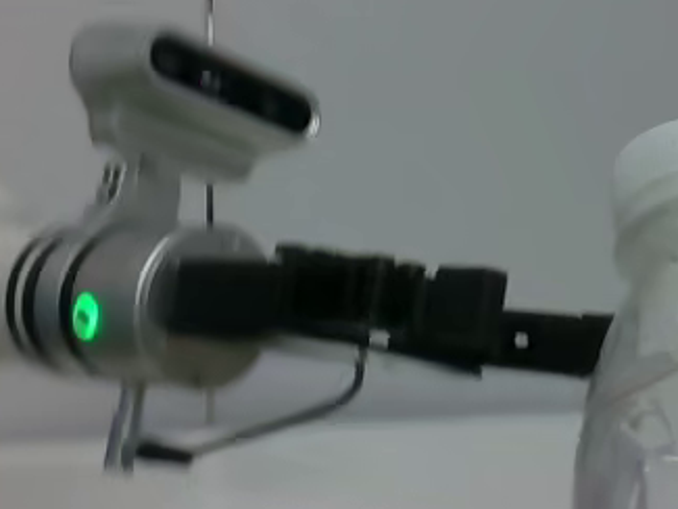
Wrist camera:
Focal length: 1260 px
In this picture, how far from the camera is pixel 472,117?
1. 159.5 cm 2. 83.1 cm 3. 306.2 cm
2
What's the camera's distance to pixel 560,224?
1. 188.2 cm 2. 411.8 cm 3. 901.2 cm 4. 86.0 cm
4
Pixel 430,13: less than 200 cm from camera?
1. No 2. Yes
2
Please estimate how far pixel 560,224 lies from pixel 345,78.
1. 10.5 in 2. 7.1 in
2
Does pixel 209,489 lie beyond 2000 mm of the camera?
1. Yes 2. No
2
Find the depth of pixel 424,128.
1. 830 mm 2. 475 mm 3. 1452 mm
1
